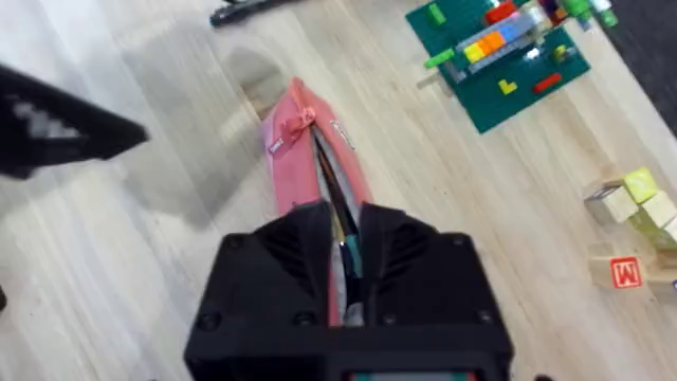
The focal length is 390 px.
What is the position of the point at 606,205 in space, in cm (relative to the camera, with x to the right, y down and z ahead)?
(27.2, 2.2, 39.9)

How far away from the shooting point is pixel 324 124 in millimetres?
317

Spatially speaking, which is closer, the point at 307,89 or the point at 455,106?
the point at 307,89

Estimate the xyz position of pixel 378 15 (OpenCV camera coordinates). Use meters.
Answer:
(0.040, -0.193, 0.440)

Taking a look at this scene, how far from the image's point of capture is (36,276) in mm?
367

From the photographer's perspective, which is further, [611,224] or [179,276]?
[611,224]

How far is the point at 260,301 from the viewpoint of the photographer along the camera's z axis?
0.12 m

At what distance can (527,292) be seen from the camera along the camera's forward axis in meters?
0.41

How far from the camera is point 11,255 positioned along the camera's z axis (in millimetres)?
368

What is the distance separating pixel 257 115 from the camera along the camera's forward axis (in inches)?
16.13

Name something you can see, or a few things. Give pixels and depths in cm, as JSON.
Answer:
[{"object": "bag", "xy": [302, 159], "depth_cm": 31.9}]

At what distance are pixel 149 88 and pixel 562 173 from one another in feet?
1.49

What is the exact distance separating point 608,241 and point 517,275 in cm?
11.3

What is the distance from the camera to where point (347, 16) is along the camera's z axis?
0.44 metres

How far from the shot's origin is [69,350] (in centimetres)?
36.1

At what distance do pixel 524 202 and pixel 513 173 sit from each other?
3.4cm

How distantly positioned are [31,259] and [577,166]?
571mm
